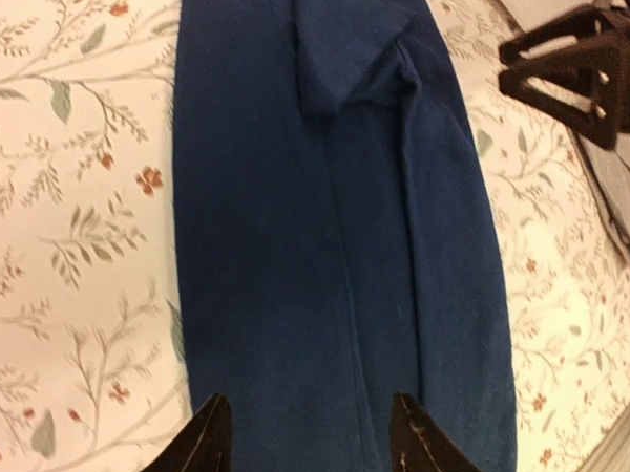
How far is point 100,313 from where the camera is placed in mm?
171

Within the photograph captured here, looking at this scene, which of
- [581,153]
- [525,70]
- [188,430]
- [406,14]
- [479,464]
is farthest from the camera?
[581,153]

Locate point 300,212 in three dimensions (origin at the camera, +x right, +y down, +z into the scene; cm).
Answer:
(-0.8, -1.4, 21.1)

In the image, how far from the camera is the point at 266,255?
7.87 inches

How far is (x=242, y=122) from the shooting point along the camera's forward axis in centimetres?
21.1

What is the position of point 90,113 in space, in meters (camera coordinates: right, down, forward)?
(-0.143, -0.078, 0.189)

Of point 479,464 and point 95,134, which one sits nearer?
point 95,134

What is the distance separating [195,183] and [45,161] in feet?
0.33

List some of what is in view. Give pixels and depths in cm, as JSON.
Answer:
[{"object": "cloth", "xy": [308, 455], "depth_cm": 18.6}]

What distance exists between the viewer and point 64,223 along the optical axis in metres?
0.17

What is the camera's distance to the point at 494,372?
0.768ft

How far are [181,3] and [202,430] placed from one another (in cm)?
28.1

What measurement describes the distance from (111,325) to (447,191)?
23.4 cm

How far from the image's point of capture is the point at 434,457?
0.202ft

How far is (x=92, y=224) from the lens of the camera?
179 mm

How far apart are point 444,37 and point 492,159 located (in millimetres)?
134

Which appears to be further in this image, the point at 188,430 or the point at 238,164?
the point at 238,164

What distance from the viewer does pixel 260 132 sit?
0.701 feet
